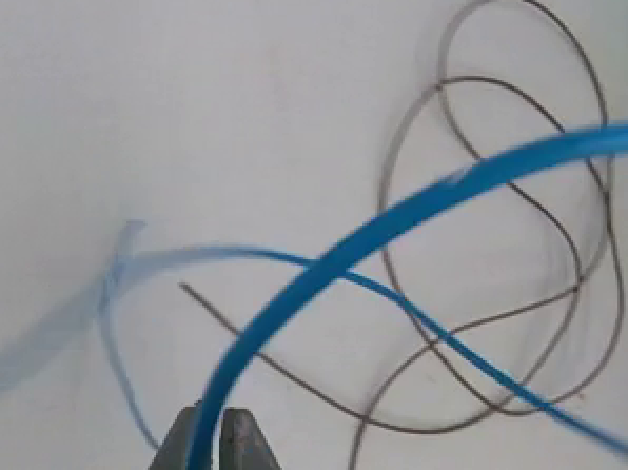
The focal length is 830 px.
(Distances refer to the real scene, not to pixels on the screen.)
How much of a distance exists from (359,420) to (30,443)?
0.137 meters

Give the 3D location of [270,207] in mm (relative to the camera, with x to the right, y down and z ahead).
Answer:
(-19, -11, 358)

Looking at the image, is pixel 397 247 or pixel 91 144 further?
pixel 397 247

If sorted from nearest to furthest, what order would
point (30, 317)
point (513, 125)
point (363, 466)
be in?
point (30, 317) → point (363, 466) → point (513, 125)

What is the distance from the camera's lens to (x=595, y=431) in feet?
1.224

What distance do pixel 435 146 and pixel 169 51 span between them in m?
0.125

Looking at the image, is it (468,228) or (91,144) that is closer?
(91,144)

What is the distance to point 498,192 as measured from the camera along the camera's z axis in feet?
1.269

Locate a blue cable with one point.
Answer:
[435, 197]

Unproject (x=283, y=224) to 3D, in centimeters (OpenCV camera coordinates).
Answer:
(-1.4, -0.4, 35.8)

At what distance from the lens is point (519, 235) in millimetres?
384

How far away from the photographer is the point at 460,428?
35.8 cm

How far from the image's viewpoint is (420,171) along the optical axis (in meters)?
0.379

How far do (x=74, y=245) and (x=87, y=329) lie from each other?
0.035 m

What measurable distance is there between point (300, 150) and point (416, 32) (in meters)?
0.080

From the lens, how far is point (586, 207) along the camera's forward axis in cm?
39.6

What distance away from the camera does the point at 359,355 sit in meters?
0.354

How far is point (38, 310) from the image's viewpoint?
1.063 ft
